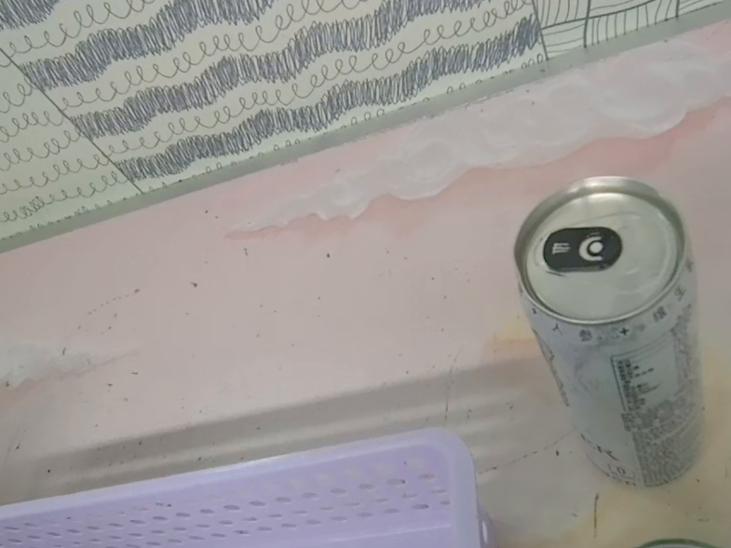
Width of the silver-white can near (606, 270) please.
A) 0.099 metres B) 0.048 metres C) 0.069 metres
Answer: B
